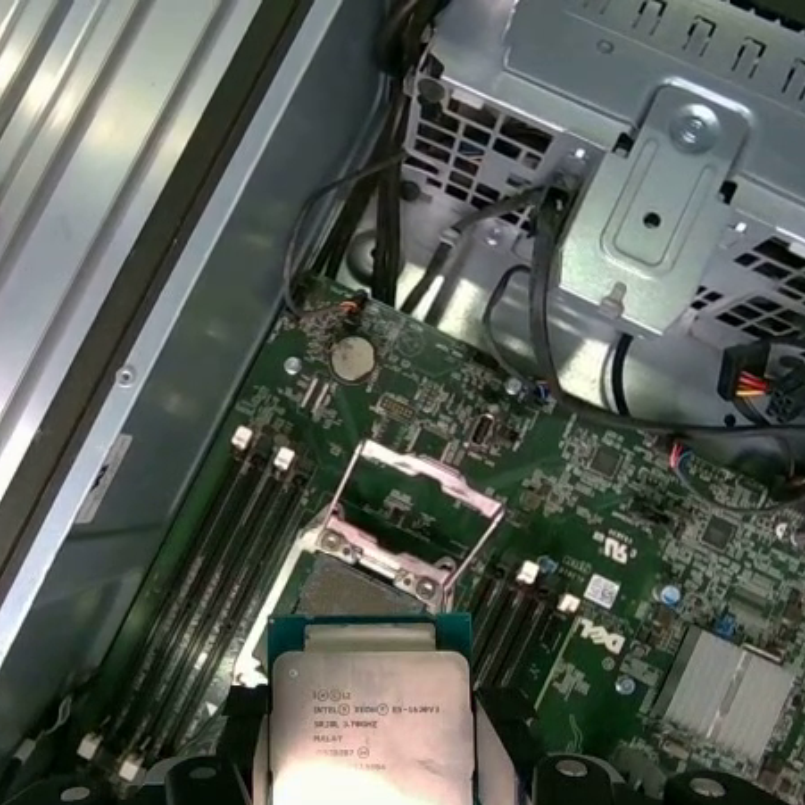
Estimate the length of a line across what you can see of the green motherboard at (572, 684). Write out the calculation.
True size: about 29.9 cm
Edge pixels: (187, 500), (803, 795)
Size in the image = sqrt((803 - 187)^2 + (795 - 500)^2) = 683 px
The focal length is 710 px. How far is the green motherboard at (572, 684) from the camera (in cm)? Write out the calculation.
Distance = focal length * true size / size in the image = 710 * 29.9 / 683 = 31.1 cm
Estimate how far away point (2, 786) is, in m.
0.263
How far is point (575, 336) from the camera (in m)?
0.335
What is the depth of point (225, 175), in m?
0.179
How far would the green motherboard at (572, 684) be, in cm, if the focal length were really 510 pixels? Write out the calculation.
Distance = focal length * true size / size in the image = 510 * 29.9 / 683 = 22.3 cm
